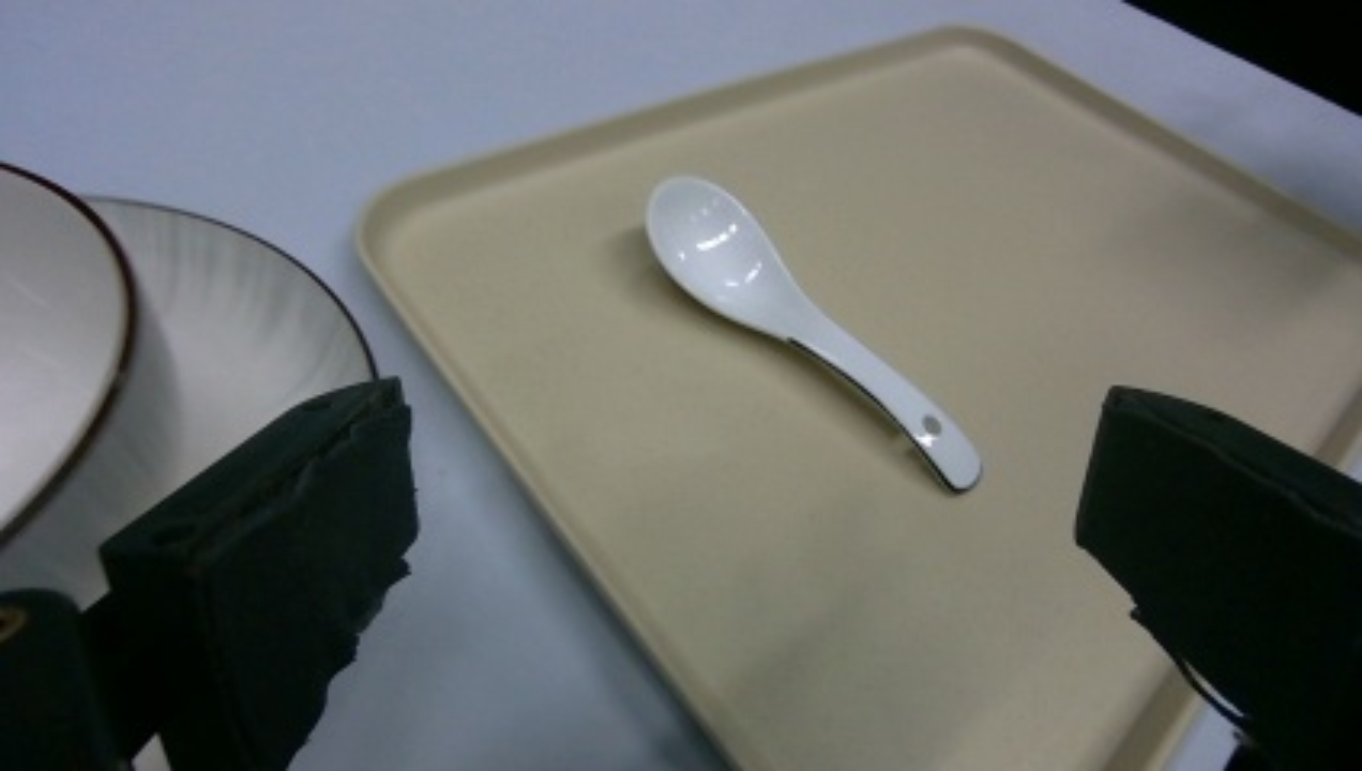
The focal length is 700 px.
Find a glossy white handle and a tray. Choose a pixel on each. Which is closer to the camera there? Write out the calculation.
Glossy white handle: pixel (923, 422), depth ≈ 21.3 cm
Tray: pixel (881, 624), depth ≈ 17.6 cm
Depths: 17.6 < 21.3
Answer: tray
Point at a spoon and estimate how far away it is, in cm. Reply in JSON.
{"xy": [711, 245], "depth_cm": 23.4}
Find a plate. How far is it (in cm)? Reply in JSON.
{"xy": [248, 345], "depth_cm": 18.5}
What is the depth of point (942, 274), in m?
0.27
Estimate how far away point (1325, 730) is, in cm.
6.3
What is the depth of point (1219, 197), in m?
0.34
